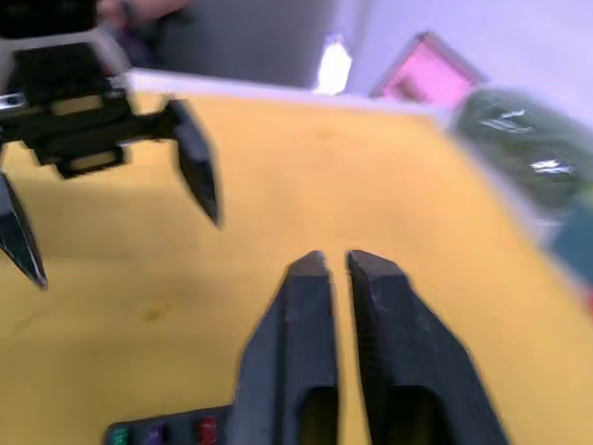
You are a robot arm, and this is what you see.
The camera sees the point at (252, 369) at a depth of 6.3 centimeters.
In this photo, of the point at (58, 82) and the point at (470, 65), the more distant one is the point at (470, 65).
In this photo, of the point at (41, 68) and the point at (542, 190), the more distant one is the point at (542, 190).
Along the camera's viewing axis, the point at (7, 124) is 17.6 centimeters out.
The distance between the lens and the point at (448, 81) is 97.6 centimeters.
